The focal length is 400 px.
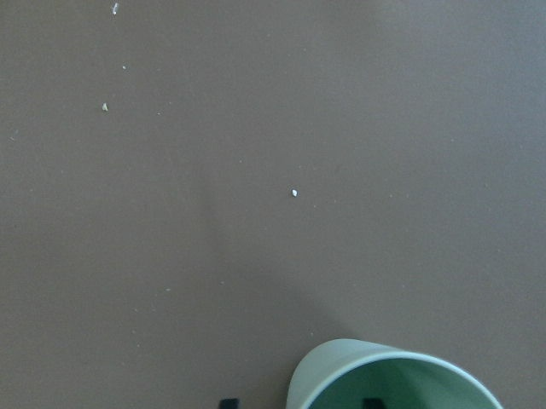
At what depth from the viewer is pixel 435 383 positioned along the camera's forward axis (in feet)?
0.545

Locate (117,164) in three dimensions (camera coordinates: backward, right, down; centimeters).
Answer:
(-21.4, -8.4, -2.3)

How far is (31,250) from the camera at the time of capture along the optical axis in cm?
20.5

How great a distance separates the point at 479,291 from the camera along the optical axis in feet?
0.704

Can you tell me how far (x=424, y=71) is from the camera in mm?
232

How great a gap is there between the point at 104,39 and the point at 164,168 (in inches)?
3.26

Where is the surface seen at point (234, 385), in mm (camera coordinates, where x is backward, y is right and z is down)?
(-201, -20, 90)

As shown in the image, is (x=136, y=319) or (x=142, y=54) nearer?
(x=136, y=319)

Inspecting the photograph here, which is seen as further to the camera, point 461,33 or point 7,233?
point 461,33

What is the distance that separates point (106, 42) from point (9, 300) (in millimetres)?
148

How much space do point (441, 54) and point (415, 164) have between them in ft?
0.228

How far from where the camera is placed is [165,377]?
199 millimetres

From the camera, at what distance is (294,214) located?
0.215m

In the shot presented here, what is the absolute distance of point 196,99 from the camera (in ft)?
0.728

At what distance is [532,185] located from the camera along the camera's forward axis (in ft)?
0.740

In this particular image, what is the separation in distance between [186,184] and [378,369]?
0.455ft

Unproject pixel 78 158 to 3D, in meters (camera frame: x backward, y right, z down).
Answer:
(-0.213, -0.105, -0.026)

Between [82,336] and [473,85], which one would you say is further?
[473,85]

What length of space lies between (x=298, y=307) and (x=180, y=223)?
0.250 feet

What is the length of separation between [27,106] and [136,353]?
0.145 metres

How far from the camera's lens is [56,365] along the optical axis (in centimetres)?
19.7
